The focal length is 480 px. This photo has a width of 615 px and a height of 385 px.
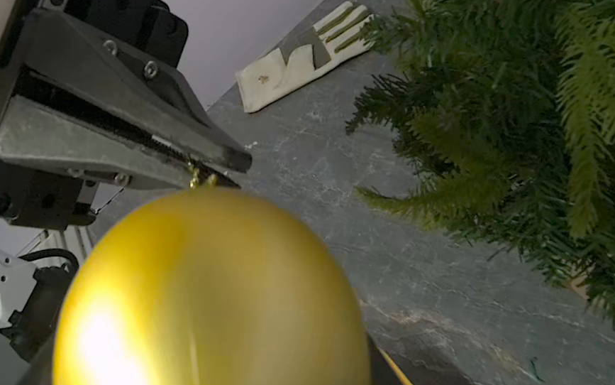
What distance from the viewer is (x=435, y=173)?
315 millimetres

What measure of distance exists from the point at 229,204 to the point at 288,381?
0.084 feet

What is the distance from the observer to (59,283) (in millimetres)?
542

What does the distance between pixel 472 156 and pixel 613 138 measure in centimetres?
9.1

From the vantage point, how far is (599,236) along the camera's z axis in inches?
10.38

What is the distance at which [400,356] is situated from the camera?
49.5 cm

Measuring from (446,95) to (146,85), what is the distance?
0.509ft

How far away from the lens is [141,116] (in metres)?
0.130

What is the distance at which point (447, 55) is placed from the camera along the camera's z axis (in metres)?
0.260

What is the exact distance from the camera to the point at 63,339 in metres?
0.075

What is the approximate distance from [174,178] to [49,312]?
47.4 cm

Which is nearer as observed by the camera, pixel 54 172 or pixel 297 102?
pixel 54 172

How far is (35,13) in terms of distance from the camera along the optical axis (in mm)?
121

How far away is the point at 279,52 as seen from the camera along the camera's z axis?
2.775ft

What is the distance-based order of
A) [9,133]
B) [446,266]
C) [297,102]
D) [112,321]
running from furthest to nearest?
[297,102] > [446,266] > [9,133] > [112,321]

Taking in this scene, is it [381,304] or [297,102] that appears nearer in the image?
[381,304]

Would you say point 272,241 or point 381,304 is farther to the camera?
point 381,304

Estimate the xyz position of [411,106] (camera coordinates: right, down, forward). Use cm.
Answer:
(6.1, -5.1, 31.0)

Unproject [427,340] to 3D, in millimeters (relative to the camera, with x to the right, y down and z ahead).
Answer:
(99, 116, 494)

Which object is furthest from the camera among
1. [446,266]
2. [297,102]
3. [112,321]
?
[297,102]

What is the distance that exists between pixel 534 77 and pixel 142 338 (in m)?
0.259

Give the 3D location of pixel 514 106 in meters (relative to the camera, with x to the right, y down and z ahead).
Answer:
(0.100, -0.043, 0.263)

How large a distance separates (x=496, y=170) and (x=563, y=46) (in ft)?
0.263
